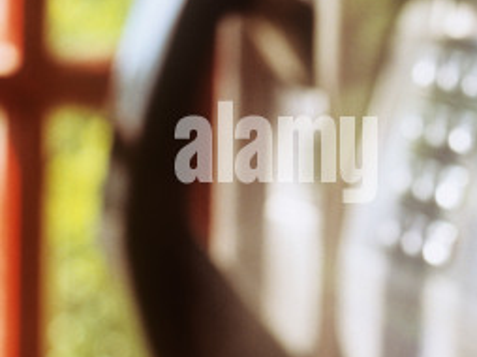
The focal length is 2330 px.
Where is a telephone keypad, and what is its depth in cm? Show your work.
Position in the image: (438, 153)
Endpoints: (417, 260), (459, 44)
Span in the image = sqrt((459 - 417)**2 + (260 - 44)**2) = 220 px
Actual span ~ 7.1 cm
Depth = focal length * actual span / span in the image = 2330 * 7.1 / 220 = 75.2 cm
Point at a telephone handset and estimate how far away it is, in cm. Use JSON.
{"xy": [147, 115], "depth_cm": 85.2}
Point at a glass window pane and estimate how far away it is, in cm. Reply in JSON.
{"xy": [89, 333], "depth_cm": 126.1}
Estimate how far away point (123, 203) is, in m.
0.86
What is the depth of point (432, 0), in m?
0.76
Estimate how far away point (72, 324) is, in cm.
126.4
